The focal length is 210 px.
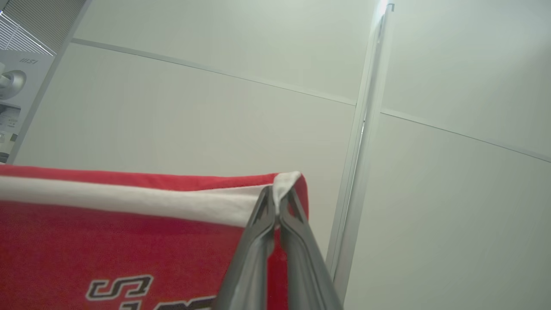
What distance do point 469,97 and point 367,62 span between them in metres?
0.282

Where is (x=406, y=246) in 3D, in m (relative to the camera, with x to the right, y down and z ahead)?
(0.308, 0.174, 0.490)

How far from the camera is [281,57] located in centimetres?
54.2

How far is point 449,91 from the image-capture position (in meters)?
0.533

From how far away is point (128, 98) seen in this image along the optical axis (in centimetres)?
50.3

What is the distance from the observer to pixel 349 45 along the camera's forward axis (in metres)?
0.556

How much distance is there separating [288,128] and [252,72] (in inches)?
6.83

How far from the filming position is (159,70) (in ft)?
1.666

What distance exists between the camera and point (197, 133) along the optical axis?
503 mm

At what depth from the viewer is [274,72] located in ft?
1.760

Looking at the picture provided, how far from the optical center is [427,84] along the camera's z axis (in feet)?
1.752

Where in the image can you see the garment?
(108,241)

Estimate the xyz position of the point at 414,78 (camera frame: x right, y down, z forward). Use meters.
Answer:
(0.359, -0.242, 0.536)

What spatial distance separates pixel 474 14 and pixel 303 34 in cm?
53.5

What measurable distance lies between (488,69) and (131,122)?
3.126ft
